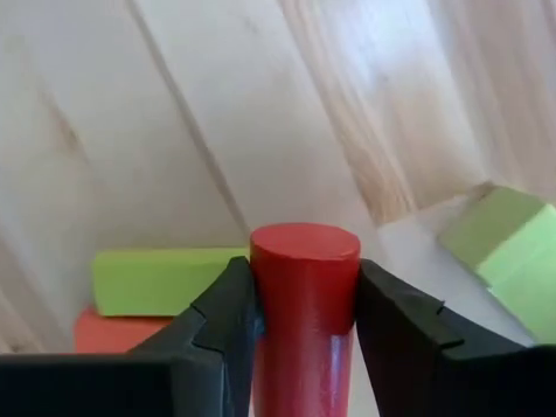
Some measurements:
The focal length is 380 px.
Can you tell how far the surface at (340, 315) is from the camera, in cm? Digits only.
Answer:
9.3
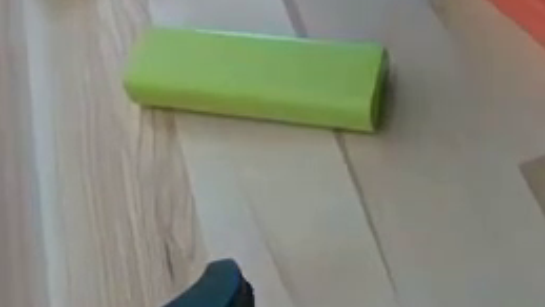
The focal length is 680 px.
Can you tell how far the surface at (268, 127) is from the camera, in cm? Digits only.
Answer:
20.3
